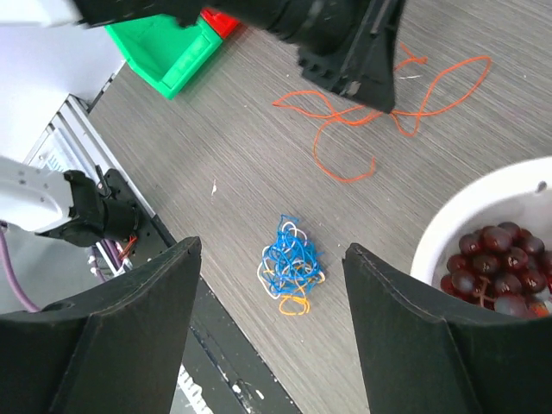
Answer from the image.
How far laterally do the gripper fingers have to travel to be aligned with the white basket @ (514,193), in cm? No need to be exact. Format: JSON Count right as positive.
=> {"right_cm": 16}
How far forward must the end effector still travel before its fingertips come level with the white basket, in cm? No need to be exact. Format: JSON
=> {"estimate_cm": 7}
